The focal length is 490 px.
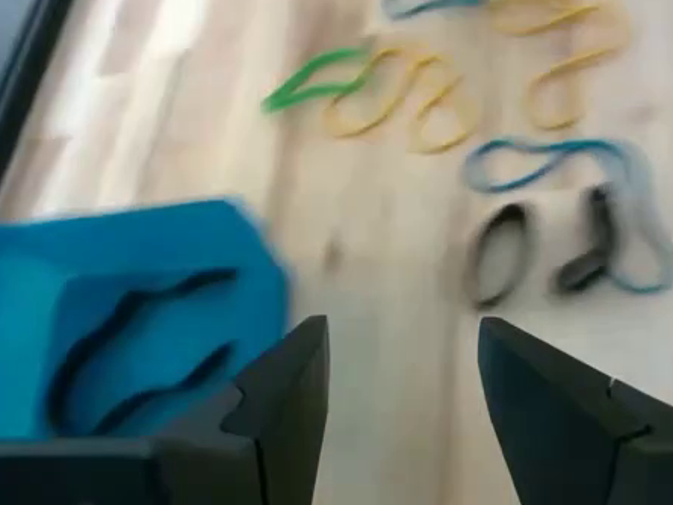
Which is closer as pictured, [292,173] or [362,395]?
[362,395]

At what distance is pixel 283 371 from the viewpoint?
78 mm

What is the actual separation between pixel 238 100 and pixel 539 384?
306mm

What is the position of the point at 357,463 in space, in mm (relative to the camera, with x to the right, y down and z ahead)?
(10, 103, 238)

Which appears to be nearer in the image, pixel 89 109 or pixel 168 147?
pixel 168 147

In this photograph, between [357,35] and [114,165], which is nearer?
[357,35]

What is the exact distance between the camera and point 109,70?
0.389 meters

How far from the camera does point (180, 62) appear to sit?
0.367 metres

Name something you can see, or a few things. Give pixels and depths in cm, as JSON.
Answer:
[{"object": "bin", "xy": [56, 339], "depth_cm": 31.6}]

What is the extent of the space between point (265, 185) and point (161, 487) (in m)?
0.280

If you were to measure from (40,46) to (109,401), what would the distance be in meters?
0.306

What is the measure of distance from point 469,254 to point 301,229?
3.86 inches

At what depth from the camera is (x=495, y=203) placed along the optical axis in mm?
257

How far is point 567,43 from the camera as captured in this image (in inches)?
10.79

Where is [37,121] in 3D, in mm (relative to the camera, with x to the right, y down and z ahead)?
(-236, -103, 396)

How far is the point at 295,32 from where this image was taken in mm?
341

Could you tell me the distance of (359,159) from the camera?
0.292m

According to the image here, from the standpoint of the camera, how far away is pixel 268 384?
73 mm
